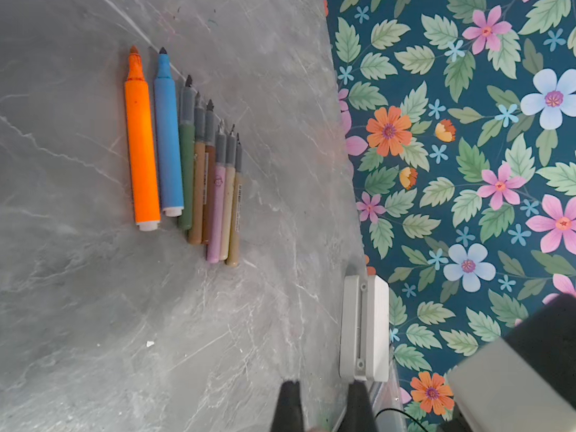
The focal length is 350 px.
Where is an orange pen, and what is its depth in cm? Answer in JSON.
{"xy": [136, 88], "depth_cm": 24.7}
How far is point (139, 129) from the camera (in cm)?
24.6
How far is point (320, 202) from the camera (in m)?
0.518
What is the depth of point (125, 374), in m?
0.229
